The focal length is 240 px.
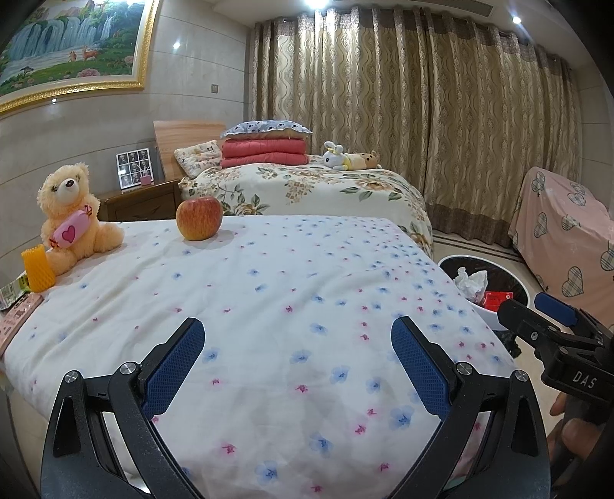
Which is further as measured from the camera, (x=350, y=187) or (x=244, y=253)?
(x=350, y=187)

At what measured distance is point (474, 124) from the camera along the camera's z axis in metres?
1.359

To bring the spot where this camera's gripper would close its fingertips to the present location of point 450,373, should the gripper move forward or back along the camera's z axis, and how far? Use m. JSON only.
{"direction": "back", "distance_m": 0.069}

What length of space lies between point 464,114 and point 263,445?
2.313m

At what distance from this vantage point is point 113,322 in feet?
0.658

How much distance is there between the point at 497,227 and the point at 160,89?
3069 millimetres

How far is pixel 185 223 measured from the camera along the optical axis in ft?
1.269

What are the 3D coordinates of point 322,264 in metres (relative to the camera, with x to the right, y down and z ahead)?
(0.038, 0.017, 0.336)

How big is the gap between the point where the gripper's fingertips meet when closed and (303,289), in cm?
14.7

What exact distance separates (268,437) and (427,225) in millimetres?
1025

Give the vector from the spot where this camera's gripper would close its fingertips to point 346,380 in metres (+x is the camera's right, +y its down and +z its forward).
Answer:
(0.039, 0.064, 0.030)

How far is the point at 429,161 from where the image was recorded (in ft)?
5.492

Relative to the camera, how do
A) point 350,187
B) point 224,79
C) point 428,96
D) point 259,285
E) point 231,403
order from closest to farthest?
1. point 231,403
2. point 259,285
3. point 350,187
4. point 428,96
5. point 224,79

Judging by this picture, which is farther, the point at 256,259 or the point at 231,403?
the point at 256,259

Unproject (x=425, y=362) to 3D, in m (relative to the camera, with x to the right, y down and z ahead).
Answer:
(0.049, 0.042, 0.073)

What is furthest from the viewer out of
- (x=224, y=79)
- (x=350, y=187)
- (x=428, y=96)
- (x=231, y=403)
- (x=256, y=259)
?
(x=224, y=79)

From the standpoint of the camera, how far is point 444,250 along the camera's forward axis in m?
1.516

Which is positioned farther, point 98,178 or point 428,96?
point 428,96

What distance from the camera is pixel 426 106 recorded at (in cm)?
148.8

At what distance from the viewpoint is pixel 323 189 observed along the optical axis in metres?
1.051

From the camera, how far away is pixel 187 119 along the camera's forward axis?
1609 mm

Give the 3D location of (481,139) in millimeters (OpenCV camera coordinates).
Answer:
(1575, -956, 1377)

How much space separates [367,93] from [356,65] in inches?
12.00

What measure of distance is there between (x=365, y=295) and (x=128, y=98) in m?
1.848

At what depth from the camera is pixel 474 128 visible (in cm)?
137.7

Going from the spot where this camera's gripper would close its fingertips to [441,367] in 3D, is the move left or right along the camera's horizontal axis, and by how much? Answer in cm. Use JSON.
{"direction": "right", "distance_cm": 5.2}

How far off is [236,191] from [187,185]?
38.7 cm
